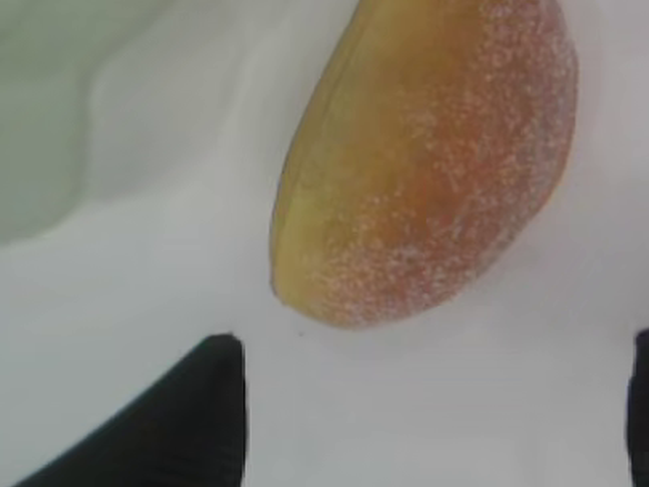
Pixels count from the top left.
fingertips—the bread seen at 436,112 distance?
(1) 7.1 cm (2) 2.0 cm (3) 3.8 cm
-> (1)
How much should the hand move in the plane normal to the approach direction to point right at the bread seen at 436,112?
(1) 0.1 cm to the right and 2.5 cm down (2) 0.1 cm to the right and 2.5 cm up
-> (2)
